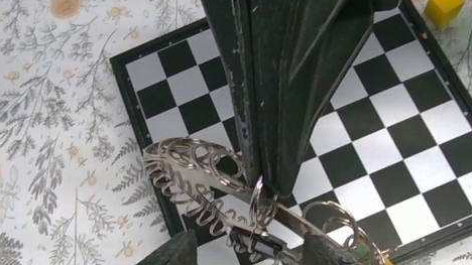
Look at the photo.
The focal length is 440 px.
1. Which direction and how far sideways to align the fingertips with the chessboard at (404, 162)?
Taken left-right from the claw, the chessboard at (404, 162) is located 14.5 cm to the right.
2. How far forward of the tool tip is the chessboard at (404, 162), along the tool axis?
The forward offset of the chessboard at (404, 162) from the gripper's fingertips along the tool axis is 19.8 cm.
